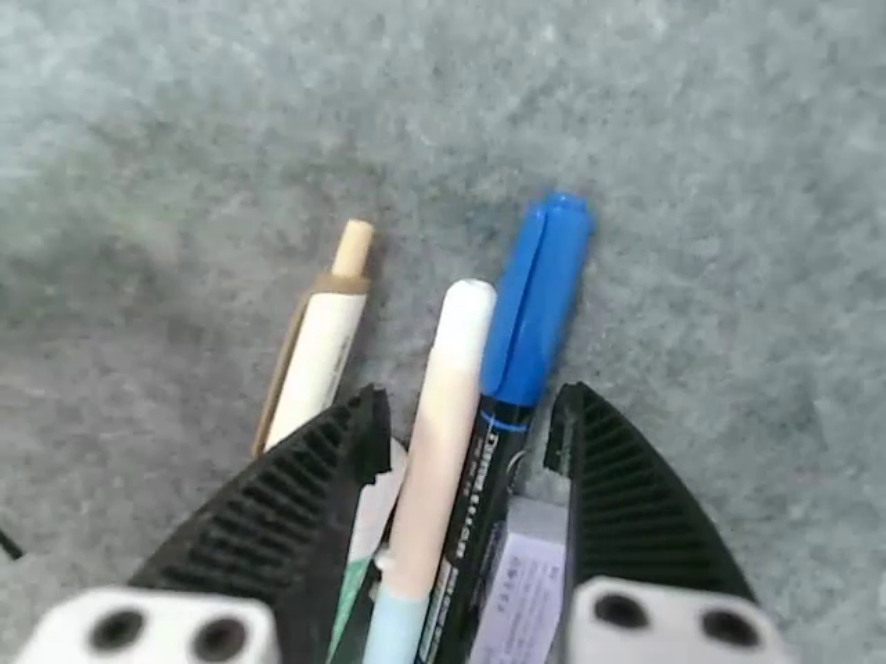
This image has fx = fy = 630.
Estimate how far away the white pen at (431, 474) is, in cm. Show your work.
True size ≈ 1.1 cm
Opposite edges: (406, 468), (458, 481)
Apparent size = sqrt((458 - 406)^2 + (481 - 468)^2) = 54 px
Distance = focal length * true size / apparent size = 630 * 1.1 / 54 = 12.8 cm
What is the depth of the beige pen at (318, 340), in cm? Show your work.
True size ≈ 1.3 cm
Opposite edges: (288, 330), (349, 350)
Apparent size = sqrt((349 - 288)^2 + (350 - 330)^2) = 64 px
Distance = focal length * true size / apparent size = 630 * 1.3 / 64 = 12.8 cm
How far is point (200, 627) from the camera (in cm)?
7.2
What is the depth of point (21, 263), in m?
0.14
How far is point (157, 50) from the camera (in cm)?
12.3
